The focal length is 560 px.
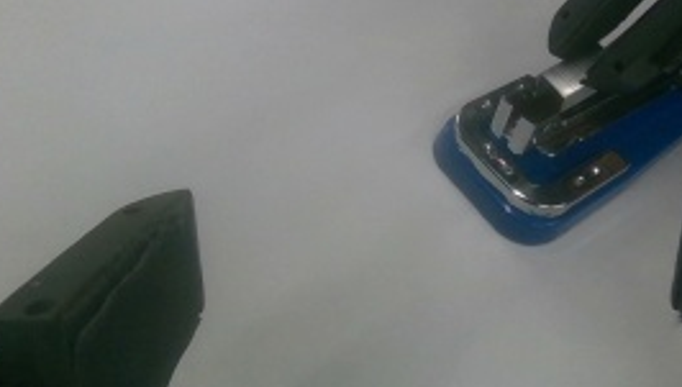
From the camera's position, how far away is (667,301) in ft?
0.584

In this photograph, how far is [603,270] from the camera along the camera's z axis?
0.602 ft

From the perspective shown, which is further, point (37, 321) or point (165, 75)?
point (165, 75)

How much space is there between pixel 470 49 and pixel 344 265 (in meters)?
0.122

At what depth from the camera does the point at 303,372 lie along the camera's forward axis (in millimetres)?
161

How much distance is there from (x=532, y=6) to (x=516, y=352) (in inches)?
6.99

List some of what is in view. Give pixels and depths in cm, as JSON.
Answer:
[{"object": "stapler", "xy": [575, 147], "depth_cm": 18.6}]

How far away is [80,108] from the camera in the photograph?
21.3cm

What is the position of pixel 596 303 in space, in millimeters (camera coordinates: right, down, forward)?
(83, 36, 177)

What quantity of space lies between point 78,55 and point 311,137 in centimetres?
10.2

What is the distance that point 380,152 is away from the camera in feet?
0.685

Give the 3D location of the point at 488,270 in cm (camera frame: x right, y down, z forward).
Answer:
(4.9, 2.5, 18.2)

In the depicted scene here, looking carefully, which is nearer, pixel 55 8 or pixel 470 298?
pixel 470 298

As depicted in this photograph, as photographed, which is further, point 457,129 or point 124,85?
point 124,85

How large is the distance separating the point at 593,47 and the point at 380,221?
9.2 cm

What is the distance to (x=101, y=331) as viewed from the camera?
0.221 ft

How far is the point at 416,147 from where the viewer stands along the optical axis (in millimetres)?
211

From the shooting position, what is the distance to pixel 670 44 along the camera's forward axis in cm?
15.4
